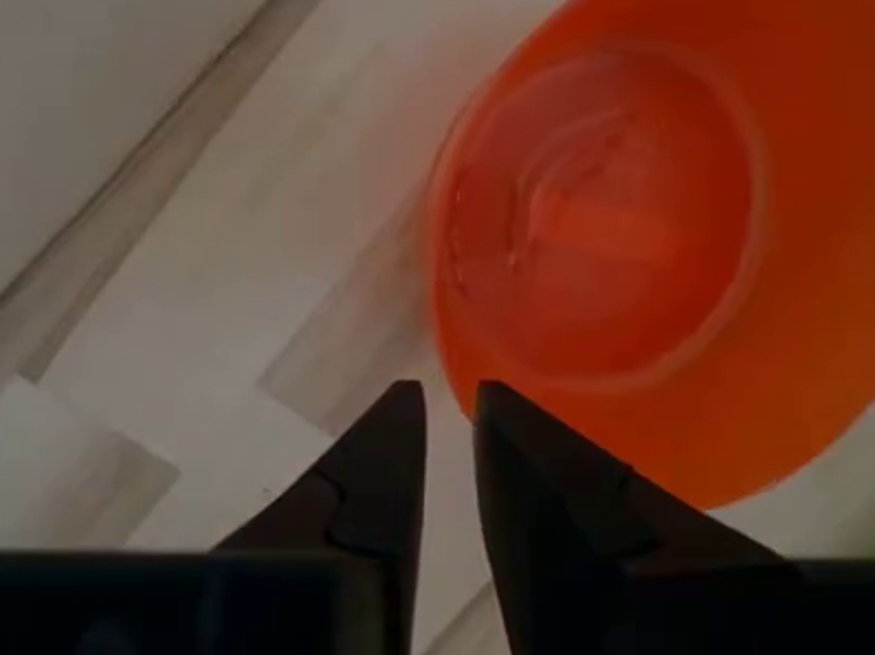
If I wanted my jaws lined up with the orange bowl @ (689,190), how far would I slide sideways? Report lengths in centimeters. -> 6.6 centimeters to the right
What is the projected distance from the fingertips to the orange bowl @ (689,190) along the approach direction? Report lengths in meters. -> approx. 0.087 meters
